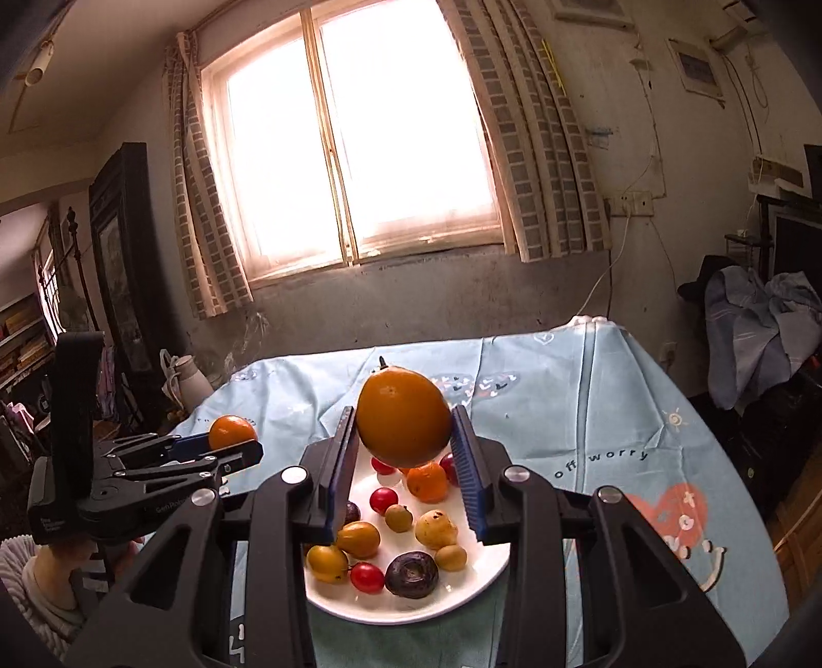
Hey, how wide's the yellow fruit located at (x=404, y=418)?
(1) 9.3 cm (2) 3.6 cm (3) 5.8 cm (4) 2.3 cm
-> (2) 3.6 cm
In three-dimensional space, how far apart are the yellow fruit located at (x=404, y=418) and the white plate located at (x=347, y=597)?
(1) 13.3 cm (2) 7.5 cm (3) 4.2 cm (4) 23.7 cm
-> (4) 23.7 cm
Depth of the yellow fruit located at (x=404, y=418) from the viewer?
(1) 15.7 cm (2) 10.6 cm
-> (2) 10.6 cm
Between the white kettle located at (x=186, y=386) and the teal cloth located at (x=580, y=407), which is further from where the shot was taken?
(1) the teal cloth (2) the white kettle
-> (2) the white kettle
